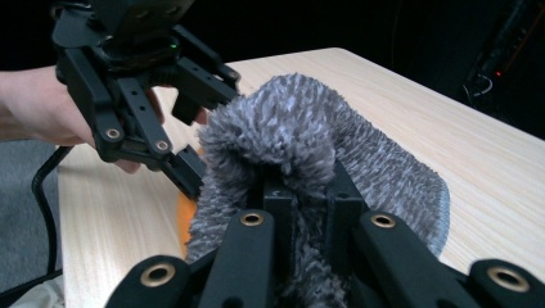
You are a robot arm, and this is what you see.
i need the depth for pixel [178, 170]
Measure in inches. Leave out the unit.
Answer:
5.6
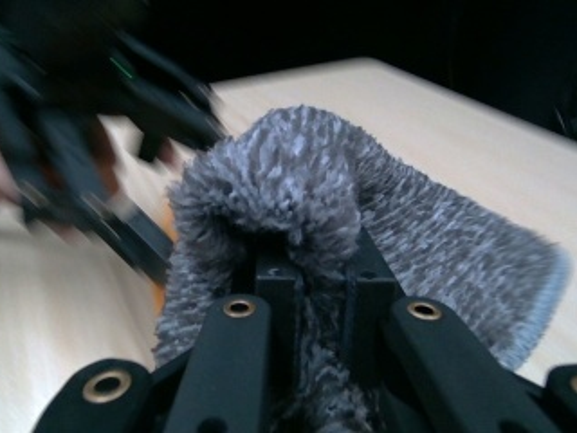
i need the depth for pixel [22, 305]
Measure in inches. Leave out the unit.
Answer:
9.7
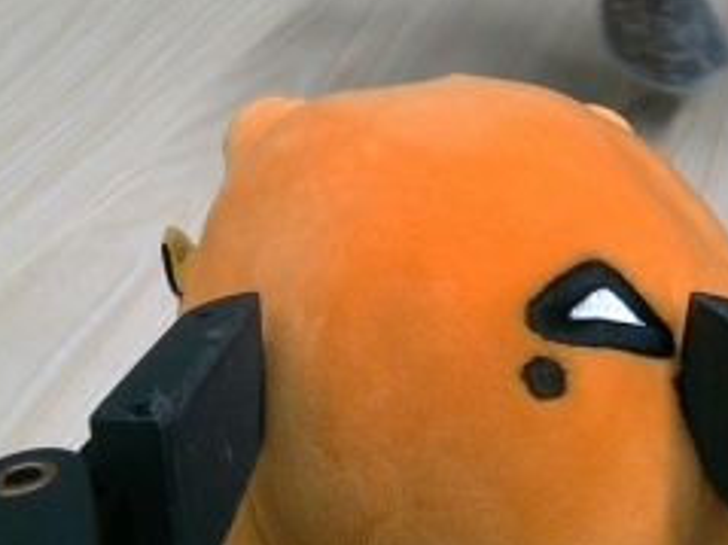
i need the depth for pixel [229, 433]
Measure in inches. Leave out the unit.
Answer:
3.2
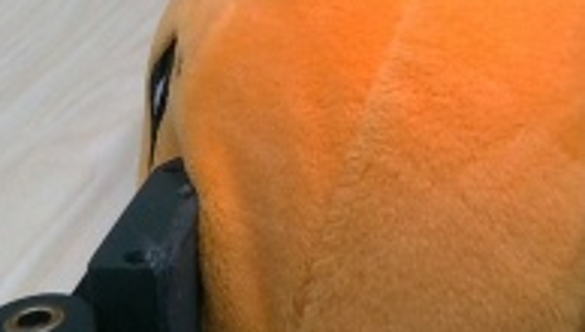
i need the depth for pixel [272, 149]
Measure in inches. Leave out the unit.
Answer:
3.0
